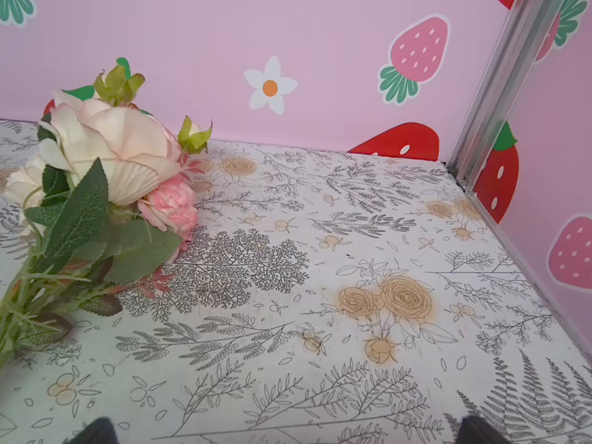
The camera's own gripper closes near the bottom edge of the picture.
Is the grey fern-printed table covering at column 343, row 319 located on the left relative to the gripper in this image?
No.
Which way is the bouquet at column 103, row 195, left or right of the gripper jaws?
Left.
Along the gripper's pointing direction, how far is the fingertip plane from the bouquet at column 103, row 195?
12.1 cm.
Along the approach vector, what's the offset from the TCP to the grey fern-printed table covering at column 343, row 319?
14.1 cm.
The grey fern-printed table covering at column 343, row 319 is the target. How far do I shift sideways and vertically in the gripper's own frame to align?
Right 3.9 cm / down 7.2 cm.
